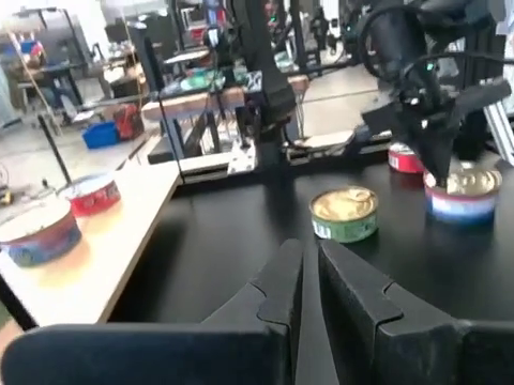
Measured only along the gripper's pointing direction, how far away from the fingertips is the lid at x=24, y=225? 10.6 inches
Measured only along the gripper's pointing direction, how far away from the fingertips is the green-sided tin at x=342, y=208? 11.9 inches
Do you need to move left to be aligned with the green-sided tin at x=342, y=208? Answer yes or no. no
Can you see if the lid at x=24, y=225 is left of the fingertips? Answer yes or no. yes
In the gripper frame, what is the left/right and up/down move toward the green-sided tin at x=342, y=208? right: 2.5 inches, down: 4.1 inches
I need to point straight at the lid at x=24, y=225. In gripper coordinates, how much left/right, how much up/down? left: 12.3 inches, down: 4.5 inches
